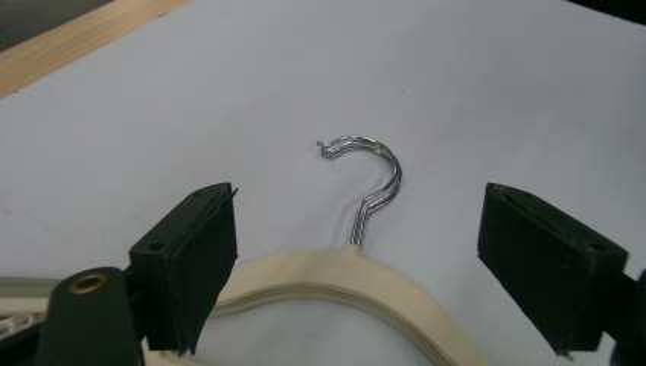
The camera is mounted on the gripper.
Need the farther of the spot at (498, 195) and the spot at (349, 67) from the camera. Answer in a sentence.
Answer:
It would be the spot at (349, 67).
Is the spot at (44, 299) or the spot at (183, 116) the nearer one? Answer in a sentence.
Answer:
The spot at (44, 299) is nearer the lens.
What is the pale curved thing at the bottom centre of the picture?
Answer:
It's the top of a cream-coloured clothes hanger, seemingly stacked with others.
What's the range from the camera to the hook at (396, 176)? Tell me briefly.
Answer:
Depth: 21.2 cm.
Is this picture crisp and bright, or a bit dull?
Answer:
It's a bit dull and soft, with dim, greyish lighting.
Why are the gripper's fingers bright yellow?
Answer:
They aren't yellow; they're very dark, nearly black.
